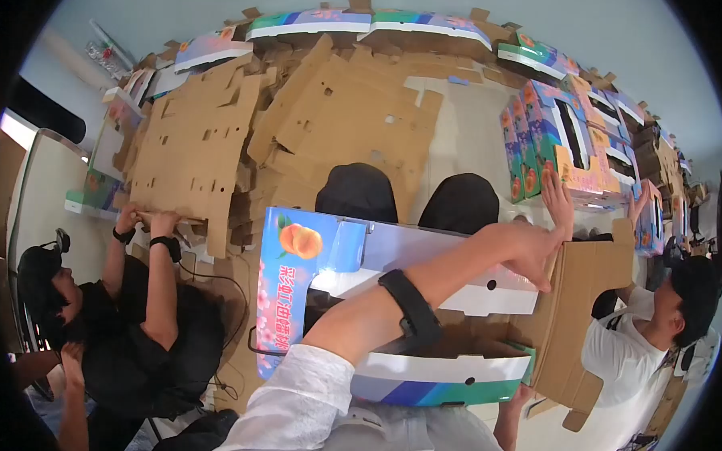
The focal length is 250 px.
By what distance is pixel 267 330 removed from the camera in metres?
0.28

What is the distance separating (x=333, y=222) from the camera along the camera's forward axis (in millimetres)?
280

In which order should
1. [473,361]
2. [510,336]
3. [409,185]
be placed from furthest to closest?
[409,185], [510,336], [473,361]

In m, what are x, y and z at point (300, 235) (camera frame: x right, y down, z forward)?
(-0.071, 0.012, 0.282)

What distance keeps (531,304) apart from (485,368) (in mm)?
115

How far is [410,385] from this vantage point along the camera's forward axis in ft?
0.89

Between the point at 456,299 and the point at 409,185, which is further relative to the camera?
the point at 409,185

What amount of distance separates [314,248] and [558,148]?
718mm

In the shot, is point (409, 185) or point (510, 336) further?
point (409, 185)

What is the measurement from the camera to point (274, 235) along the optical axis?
28.5 centimetres

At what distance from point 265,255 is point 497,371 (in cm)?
34.9

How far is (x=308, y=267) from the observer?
0.28 m

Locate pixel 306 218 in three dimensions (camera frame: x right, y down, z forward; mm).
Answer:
(-63, -8, 281)

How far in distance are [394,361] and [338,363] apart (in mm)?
104

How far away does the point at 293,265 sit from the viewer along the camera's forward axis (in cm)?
28.3

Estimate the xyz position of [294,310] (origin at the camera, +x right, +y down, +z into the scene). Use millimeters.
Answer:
(-82, 105, 282)

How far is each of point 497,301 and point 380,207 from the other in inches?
8.89

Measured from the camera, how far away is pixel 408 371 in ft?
0.89

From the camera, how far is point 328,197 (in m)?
0.42

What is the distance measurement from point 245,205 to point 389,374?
681 mm

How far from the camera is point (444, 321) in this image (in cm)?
36.1

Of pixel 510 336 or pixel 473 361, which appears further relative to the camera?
pixel 510 336

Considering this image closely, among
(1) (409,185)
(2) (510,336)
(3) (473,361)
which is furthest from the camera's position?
(1) (409,185)
